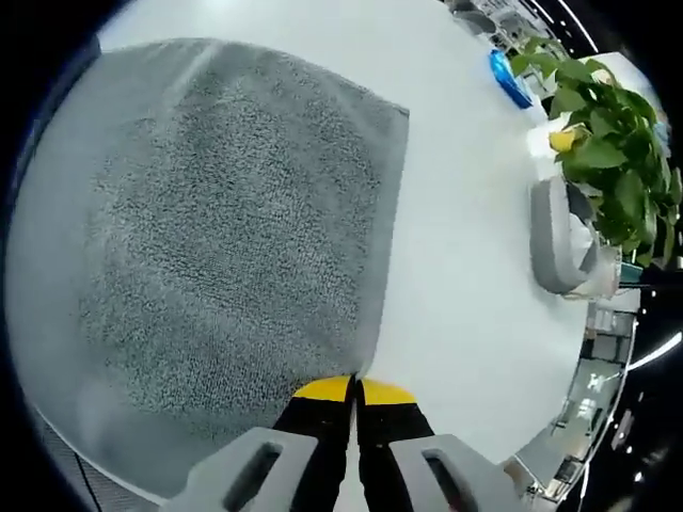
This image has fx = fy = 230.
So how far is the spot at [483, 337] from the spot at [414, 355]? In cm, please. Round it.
7cm
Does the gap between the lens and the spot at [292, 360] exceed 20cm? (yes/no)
No
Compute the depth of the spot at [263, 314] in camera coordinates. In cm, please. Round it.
9cm
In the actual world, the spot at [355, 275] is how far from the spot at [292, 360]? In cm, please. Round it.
5cm
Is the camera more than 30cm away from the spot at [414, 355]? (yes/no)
No
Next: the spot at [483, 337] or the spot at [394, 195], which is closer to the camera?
The spot at [394, 195]
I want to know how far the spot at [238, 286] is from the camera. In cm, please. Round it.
9cm
